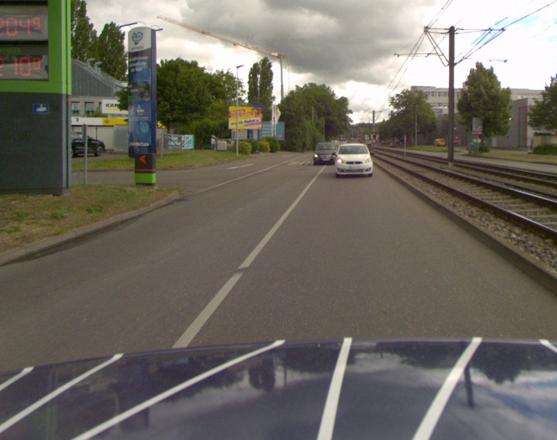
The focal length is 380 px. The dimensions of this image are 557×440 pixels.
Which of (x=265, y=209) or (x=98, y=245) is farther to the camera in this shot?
(x=265, y=209)

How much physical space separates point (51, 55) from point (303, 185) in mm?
8842

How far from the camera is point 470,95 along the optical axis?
4158 centimetres

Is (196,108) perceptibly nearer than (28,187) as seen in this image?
No

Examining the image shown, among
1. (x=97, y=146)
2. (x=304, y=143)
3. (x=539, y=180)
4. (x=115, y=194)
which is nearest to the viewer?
(x=115, y=194)

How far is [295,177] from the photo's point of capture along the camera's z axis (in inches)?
729

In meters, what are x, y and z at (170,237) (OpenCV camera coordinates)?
(-1.88, 0.26, 7.68)

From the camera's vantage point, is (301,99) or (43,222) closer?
(43,222)

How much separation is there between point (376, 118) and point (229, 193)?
60.8m

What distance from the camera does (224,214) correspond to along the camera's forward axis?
31.7ft

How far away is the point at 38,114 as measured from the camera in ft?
30.0

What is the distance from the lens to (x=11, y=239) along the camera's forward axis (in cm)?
698

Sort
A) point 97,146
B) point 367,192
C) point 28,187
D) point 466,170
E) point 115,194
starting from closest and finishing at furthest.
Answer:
point 28,187, point 115,194, point 367,192, point 466,170, point 97,146

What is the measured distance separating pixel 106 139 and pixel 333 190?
2546 cm

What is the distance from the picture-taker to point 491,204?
8939 millimetres

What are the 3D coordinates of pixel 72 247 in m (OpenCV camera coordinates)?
(-3.31, 0.36, 7.31)

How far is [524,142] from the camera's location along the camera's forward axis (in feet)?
200

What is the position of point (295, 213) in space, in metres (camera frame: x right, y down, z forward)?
(0.46, -0.17, 9.27)

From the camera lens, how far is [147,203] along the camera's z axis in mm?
10382

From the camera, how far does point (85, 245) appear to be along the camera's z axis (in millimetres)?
7580

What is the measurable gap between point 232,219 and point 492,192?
7501 mm

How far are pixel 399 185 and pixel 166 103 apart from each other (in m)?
23.5

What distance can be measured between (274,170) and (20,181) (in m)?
14.8
